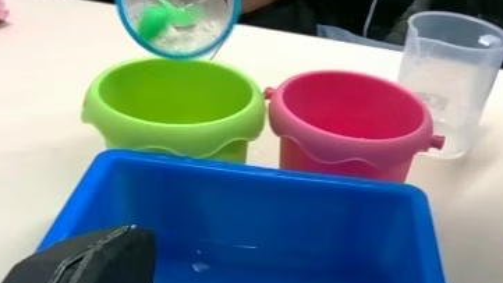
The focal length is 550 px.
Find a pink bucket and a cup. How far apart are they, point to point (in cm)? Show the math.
Pink bucket: at (319, 110), depth: about 40.5 cm
Cup: at (453, 55), depth: about 44.3 cm
Offset in the image plane: about 12.1 cm
Depth offset = 44.3 - 40.5 = 3.8 cm
Total distance = sqrt(offset in the image plane^2 + depth offset^2) = sqrt(12.1^2 + 3.8^2) = 12.7 cm
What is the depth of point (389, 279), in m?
0.33
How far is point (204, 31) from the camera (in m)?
0.37
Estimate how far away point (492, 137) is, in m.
0.56
